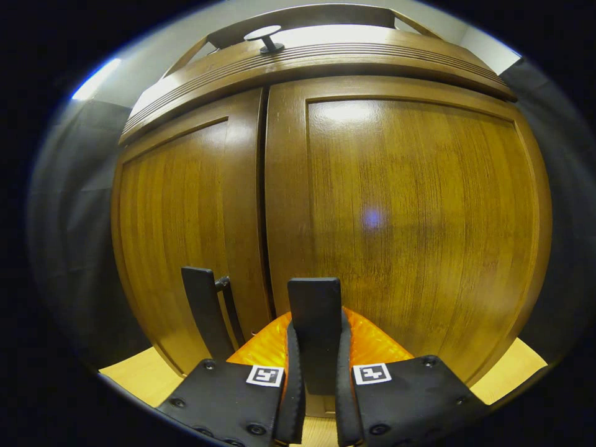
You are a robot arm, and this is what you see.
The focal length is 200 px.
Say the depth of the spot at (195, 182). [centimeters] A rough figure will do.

roughly 20 cm

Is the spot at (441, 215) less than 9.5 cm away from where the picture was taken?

no

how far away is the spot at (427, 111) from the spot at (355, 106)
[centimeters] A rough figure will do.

roughly 7 cm

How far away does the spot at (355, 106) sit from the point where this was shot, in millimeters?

roughly 145 mm

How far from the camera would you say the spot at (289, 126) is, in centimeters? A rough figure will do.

roughly 16 cm

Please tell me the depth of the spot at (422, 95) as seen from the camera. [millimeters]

roughly 129 mm

